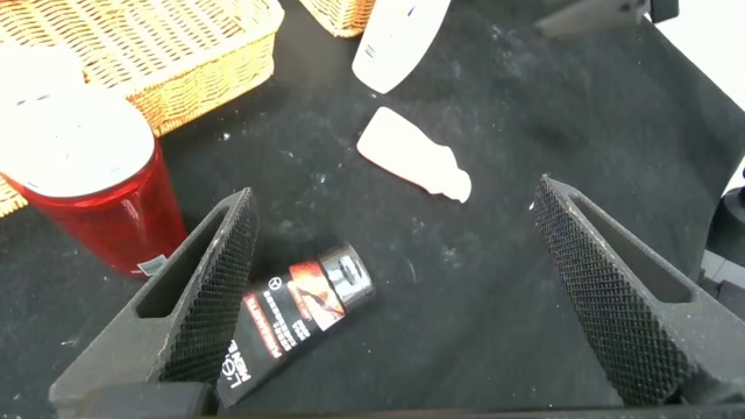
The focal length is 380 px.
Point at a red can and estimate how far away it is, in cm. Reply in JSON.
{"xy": [84, 167], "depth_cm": 14.6}
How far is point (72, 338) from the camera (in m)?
0.24
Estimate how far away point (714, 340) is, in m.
0.07
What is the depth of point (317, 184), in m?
0.34
